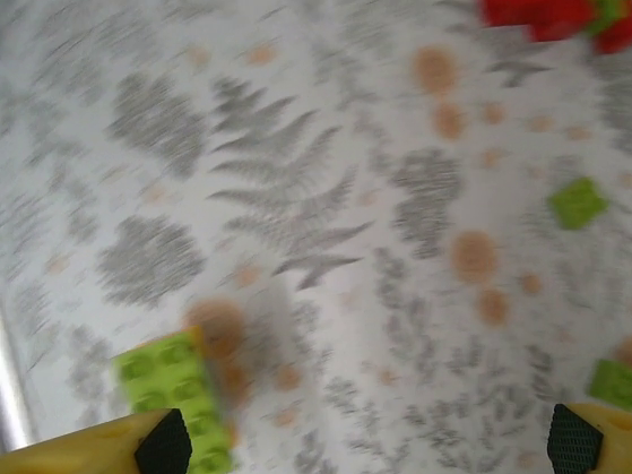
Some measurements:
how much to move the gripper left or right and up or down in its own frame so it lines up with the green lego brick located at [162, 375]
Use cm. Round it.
To line the gripper up with the green lego brick located at [162, 375] in its own frame, it should move 9 cm left and 5 cm down.
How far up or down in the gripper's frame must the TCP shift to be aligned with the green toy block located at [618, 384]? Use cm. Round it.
The TCP, moving up or down in the gripper's frame to center on the green toy block located at [618, 384], needs to go 16 cm down.
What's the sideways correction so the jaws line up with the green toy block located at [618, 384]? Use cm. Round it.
The arm's lateral step to align the jaws with the green toy block located at [618, 384] is 20 cm right.
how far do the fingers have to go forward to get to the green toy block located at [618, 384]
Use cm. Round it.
Measured along the approach axis, the fingertips are short of the green toy block located at [618, 384] by 20 cm.
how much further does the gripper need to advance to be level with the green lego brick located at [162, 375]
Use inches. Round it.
The fingertips would draw even with the green lego brick located at [162, 375] after a forward move of 3 in.
